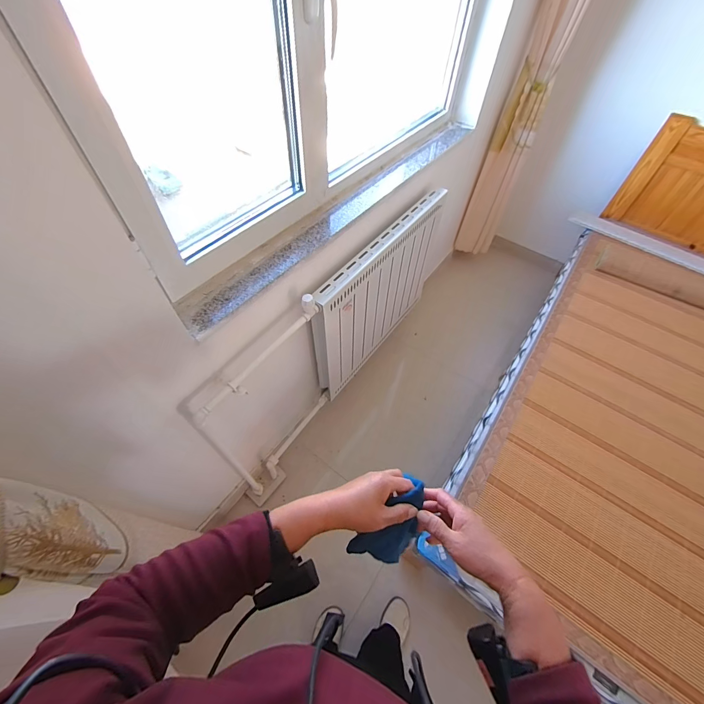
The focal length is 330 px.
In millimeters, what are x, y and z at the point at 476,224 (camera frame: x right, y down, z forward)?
(736, -758, 1957)

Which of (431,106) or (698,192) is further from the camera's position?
(698,192)

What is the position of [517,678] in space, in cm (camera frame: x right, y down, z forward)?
(16.4, 32.4, 32.7)

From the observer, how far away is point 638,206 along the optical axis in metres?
1.651

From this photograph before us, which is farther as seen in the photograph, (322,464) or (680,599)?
(322,464)

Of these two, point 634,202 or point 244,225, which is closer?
point 244,225

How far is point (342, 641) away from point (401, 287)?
1.333 m

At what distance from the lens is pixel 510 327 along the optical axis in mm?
2190

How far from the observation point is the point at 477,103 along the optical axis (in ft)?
4.430

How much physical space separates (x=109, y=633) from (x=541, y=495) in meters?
1.058

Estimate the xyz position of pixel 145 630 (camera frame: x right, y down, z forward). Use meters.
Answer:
(-0.184, 0.248, 0.294)

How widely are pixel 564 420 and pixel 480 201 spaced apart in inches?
51.69

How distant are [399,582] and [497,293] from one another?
5.767ft

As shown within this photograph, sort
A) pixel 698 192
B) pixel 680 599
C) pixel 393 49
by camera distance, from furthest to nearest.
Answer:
pixel 698 192 > pixel 393 49 > pixel 680 599

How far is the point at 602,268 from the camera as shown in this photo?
1.520 metres

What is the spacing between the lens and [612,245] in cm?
151.6

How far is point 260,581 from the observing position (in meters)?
0.366

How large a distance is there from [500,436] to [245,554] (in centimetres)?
95.2

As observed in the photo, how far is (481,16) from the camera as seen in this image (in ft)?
3.792

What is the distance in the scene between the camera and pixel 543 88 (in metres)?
1.411

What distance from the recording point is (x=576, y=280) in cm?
155.8

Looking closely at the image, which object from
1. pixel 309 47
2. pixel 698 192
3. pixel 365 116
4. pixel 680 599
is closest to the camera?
pixel 309 47

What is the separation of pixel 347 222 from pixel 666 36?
170.6cm
